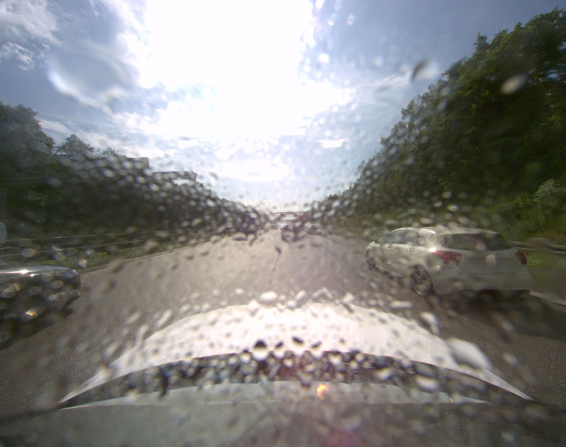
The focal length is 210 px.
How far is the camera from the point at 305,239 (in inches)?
775

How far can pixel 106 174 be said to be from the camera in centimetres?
2086

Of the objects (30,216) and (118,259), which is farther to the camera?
(30,216)

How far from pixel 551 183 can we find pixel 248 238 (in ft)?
73.9

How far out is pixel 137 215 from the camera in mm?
50795

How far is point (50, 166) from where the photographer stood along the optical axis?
1104 inches

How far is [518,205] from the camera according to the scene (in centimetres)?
1210

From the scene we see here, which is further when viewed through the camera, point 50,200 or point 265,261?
point 50,200

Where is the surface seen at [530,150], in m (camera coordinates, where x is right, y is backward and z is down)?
(15.79, -13.73, -4.61)

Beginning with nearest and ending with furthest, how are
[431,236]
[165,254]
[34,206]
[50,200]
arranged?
[431,236] → [165,254] → [34,206] → [50,200]

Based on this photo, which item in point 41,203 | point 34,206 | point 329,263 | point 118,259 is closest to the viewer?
point 329,263

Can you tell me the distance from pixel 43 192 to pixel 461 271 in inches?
1815

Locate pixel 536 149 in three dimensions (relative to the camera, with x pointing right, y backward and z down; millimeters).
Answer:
(15947, -13517, -4605)

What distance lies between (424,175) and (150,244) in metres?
25.3

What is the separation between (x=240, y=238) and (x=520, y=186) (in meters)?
22.5

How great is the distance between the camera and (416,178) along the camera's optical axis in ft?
80.5

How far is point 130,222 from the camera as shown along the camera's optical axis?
46.5m

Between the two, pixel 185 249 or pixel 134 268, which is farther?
pixel 185 249

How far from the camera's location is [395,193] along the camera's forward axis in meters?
32.1

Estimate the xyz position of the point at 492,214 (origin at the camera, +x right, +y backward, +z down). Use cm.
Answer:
(1310, -1350, -52)

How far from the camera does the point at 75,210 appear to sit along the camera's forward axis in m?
35.6

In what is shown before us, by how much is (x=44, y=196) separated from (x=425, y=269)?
137 feet

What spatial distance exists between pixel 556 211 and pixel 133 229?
56.0 m
